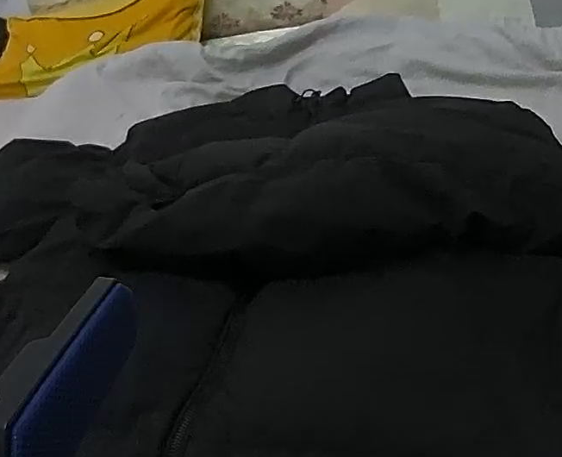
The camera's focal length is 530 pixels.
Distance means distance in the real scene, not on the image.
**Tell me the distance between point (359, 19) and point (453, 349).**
roughly 605 mm

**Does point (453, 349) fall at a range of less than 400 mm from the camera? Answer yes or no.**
yes

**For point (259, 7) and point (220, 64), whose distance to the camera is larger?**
It would be point (259, 7).

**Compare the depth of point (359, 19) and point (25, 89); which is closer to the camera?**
Point (359, 19), it seems.

